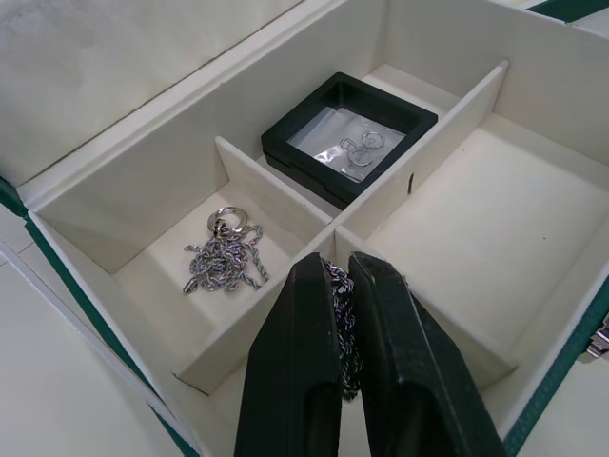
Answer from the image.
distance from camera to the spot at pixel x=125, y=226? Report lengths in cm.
17.8 cm
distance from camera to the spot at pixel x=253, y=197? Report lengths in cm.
20.0 cm
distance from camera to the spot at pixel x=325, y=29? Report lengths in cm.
20.5 cm
